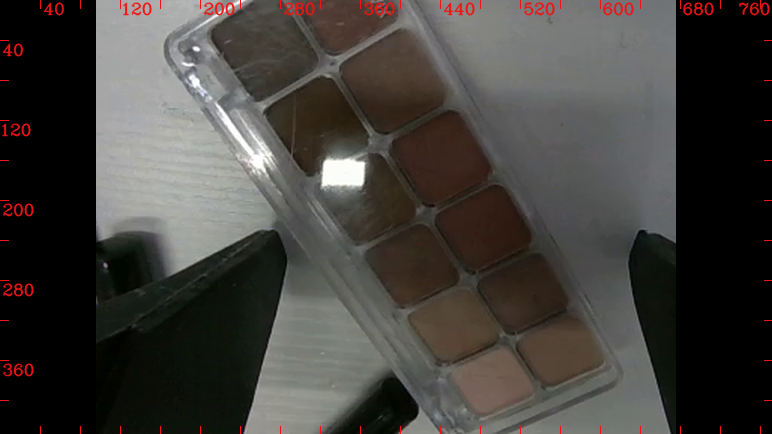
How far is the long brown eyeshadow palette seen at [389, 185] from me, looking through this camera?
Roughly 14.4 centimeters
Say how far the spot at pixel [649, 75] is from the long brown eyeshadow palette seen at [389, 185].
Roughly 6.5 centimeters
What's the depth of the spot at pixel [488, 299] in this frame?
Roughly 15.4 centimeters
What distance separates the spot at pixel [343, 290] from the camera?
Roughly 15.9 centimeters
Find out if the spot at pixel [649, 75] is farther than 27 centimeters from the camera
No
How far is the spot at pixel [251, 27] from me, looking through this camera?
Roughly 13.1 centimeters
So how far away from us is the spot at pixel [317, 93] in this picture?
Roughly 13.6 centimeters
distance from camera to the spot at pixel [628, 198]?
Roughly 13.8 centimeters
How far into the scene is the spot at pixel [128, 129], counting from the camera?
Roughly 14.6 centimeters
